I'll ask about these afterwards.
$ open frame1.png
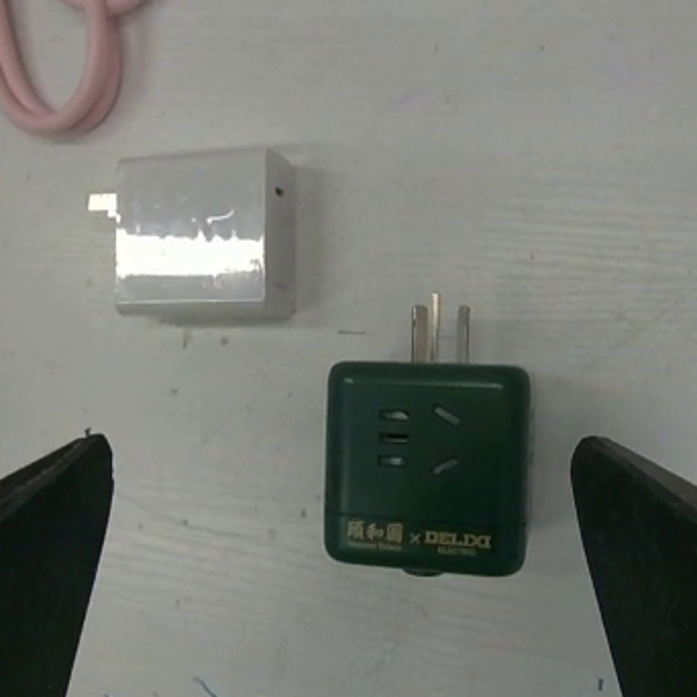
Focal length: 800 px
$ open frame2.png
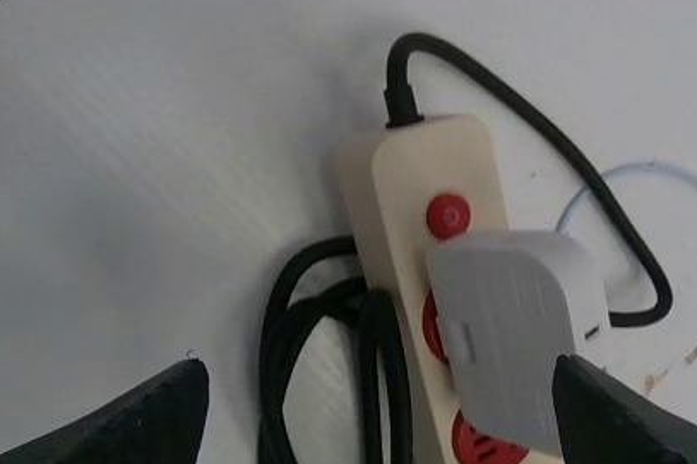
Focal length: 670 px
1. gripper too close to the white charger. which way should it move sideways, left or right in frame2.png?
left
